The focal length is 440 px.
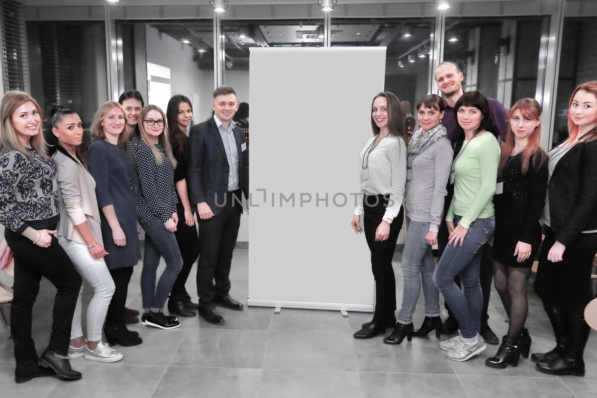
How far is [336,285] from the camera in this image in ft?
10.8

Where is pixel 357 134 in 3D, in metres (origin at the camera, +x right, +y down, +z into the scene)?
(0.42, -0.46, 3.11)

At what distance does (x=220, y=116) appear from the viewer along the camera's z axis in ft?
10.0

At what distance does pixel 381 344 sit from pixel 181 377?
123 centimetres

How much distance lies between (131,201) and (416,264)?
177cm

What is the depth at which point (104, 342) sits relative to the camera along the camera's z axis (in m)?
2.64

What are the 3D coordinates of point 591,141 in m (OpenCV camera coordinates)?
(1.46, -0.29, 2.18)

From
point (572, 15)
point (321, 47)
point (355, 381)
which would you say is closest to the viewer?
point (355, 381)

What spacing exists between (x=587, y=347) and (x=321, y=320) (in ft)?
5.71

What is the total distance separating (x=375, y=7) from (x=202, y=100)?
242cm

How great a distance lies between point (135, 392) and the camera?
2.27 meters

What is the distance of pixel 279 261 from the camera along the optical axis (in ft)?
10.9

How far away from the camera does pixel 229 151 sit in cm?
313

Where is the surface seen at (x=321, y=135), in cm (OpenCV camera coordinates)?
(17, -46, 314)

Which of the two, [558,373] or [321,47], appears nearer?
[558,373]

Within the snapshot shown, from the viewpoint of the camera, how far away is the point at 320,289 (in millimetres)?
3320

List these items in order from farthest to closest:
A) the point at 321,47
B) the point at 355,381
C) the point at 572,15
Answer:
1. the point at 572,15
2. the point at 321,47
3. the point at 355,381

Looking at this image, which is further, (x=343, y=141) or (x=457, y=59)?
(x=457, y=59)

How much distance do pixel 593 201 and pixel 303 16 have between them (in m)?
4.17

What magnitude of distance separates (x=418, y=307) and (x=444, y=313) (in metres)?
0.21

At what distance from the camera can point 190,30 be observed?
218 inches

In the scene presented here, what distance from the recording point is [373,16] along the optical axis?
5.33 meters

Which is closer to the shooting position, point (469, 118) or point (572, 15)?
point (469, 118)
